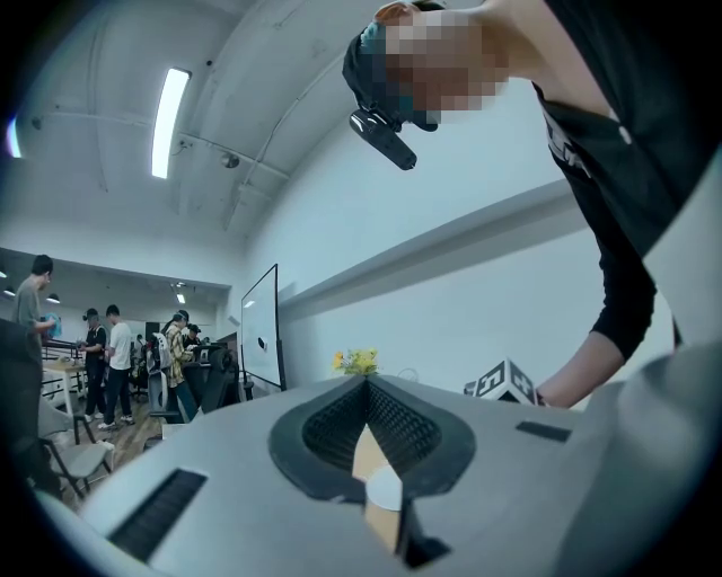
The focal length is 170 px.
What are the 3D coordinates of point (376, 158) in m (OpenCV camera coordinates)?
(0.081, -0.807, 0.891)

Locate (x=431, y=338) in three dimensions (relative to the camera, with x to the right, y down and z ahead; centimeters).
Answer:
(32.0, 23.0, 74.8)

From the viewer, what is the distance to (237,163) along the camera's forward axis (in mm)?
1276

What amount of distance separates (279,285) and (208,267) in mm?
1882

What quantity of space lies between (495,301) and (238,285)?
3.293 meters

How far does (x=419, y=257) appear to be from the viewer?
0.822m

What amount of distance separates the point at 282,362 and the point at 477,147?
62.79 inches

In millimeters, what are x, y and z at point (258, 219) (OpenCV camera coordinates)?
(-1664, -1131, 2366)

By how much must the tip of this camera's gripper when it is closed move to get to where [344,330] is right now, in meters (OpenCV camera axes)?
(-0.130, 0.222, 1.002)

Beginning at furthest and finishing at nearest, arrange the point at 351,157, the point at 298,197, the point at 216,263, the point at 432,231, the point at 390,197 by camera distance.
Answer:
the point at 216,263 → the point at 298,197 → the point at 351,157 → the point at 390,197 → the point at 432,231

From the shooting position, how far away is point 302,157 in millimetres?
1584

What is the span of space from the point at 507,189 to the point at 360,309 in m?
0.932

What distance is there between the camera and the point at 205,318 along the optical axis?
4.888 metres

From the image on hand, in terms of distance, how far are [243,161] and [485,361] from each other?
9.468 ft

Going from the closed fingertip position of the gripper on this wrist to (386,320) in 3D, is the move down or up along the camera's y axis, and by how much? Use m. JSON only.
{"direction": "down", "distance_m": 0.117}

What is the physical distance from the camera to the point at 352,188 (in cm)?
98.9

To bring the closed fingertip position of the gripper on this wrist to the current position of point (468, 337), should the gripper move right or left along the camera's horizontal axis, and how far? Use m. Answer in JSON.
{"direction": "right", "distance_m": 0.441}

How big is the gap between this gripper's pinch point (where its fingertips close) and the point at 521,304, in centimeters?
73.0

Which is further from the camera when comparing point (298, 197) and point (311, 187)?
point (298, 197)

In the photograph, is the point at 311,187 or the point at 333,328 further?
the point at 311,187

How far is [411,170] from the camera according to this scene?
2.389 ft

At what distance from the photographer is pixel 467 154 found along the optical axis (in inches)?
21.74

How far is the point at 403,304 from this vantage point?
859mm

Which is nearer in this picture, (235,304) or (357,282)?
(357,282)

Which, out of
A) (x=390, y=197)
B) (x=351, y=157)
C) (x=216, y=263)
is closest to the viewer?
(x=390, y=197)

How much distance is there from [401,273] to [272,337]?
983 millimetres

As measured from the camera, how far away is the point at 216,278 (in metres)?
2.261
